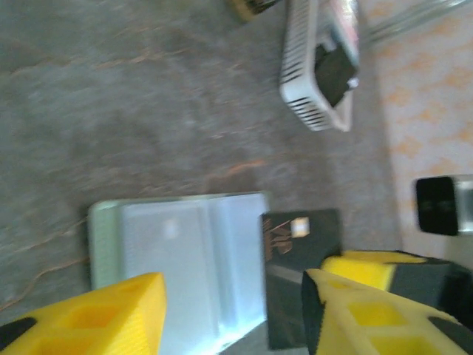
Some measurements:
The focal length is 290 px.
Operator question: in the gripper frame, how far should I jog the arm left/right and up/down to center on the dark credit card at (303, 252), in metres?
Move 0.042 m to the right and 0.050 m down.
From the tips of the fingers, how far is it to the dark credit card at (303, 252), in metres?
0.100 m from the fingertips.
